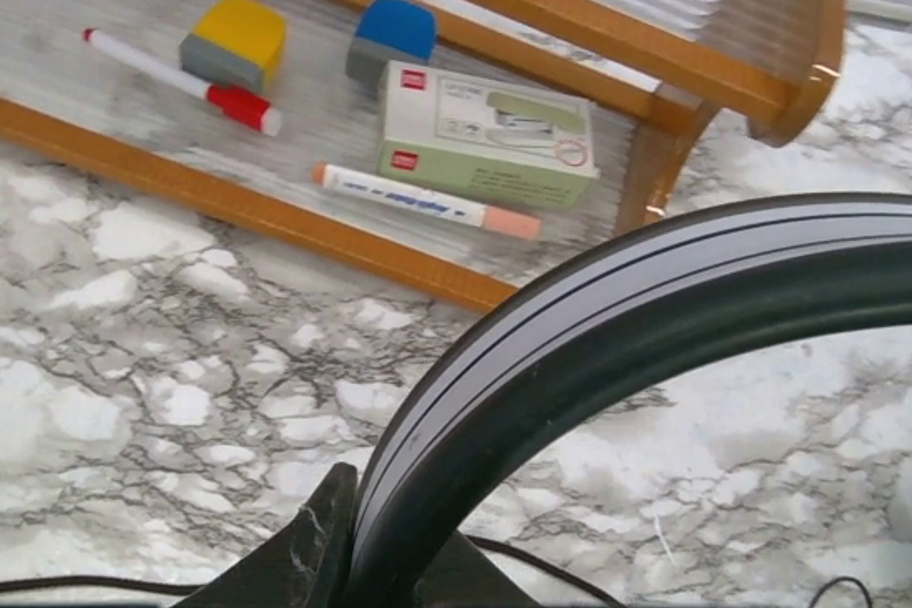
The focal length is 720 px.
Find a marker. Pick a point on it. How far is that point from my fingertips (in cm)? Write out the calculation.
Where the fingertips would meet: pixel (380, 481), depth ≈ 14.9 cm
Marker: pixel (245, 107), depth ≈ 37.3 cm
Forward = object depth − fingertip depth = 37.3 − 14.9 = 22.4 cm
Right of the fingertips ≈ -8.2 cm
Down from the fingertips ≈ -16.7 cm
Straight-line distance = √(forward² + right² + down²) = √(22.4² + (-8.2)² + (-16.7)²) = 29.1 cm
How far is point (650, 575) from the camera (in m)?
0.360
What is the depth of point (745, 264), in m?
0.080
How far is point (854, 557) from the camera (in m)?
0.388
